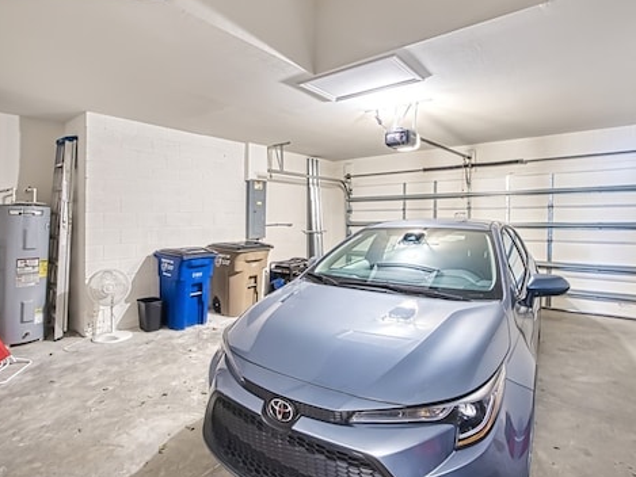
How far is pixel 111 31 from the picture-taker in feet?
7.20

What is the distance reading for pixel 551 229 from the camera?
5456 mm

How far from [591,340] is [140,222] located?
553cm

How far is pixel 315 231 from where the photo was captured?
275 inches

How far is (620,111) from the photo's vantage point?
4232 mm

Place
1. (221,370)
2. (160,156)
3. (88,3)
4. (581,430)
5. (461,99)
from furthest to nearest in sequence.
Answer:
(160,156) > (461,99) > (581,430) > (88,3) > (221,370)

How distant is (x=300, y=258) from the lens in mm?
6649

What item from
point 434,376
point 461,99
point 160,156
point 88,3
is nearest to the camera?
point 434,376

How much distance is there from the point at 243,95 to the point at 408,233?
6.87ft

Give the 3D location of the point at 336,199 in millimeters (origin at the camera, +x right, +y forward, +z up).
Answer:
(400, 7669, 849)

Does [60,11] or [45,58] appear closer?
[60,11]

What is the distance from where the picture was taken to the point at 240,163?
5.62 m

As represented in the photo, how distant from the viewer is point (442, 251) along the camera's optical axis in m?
2.31

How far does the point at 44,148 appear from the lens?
4234 mm

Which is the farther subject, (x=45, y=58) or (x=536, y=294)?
(x=45, y=58)

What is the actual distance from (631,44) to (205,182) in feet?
15.5

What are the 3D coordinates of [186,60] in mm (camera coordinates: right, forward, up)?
(-990, 2585, 1338)

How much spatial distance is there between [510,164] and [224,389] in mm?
5821

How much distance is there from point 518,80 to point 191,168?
13.3 feet

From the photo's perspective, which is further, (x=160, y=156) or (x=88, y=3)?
(x=160, y=156)

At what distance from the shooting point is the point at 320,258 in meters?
2.57

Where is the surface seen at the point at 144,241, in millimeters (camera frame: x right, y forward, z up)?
(-2229, 4460, -40)

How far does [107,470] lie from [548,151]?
21.0 ft
